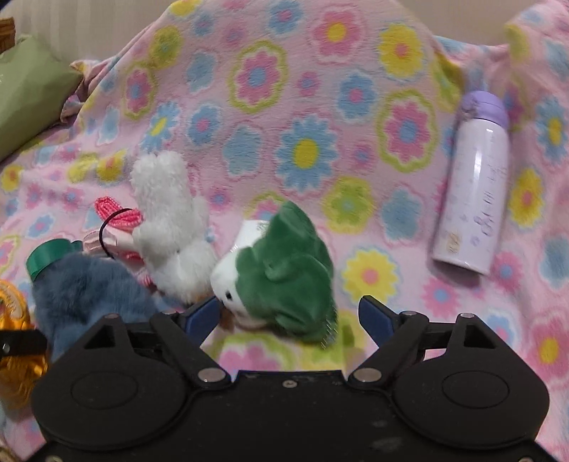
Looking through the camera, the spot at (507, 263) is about twenty centimetres away.
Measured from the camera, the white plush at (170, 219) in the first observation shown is seventeen centimetres away.
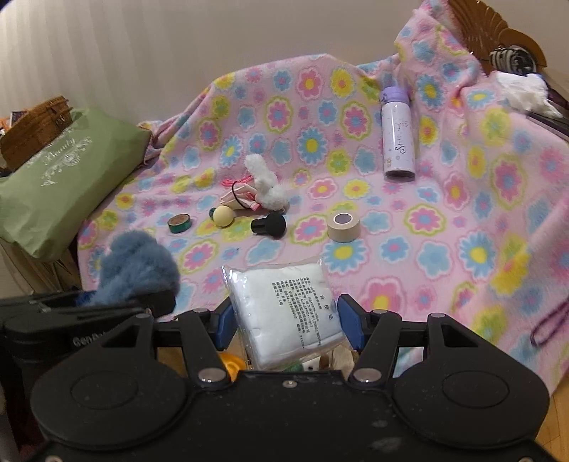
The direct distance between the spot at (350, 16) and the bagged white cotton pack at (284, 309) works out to sixty-two centimetres.
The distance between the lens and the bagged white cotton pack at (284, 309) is twelve centimetres.
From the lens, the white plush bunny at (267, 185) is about forty-five centimetres away.
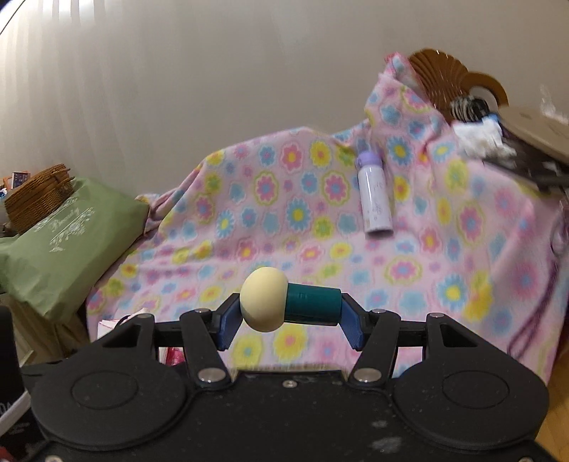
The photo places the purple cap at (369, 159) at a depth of fifty-eight centimetres.
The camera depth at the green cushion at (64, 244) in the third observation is forty-six centimetres.
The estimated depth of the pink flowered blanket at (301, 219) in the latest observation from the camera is sixty-two centimetres.
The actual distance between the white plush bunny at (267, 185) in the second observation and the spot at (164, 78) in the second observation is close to forty-seven centimetres.
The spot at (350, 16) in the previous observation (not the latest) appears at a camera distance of forty-three centimetres.
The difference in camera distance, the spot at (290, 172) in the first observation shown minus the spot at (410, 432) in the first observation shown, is twenty-three centimetres.
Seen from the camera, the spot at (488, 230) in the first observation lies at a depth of nineteen centimetres.
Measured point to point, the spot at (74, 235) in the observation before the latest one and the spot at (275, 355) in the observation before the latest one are fifty-eight centimetres apart.
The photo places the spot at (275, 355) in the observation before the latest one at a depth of eleven centimetres.
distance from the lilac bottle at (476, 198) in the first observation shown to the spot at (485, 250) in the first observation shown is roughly five centimetres
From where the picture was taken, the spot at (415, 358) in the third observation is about twenty-six centimetres away.
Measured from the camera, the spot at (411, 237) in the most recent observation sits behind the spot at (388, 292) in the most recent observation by twelve centimetres.
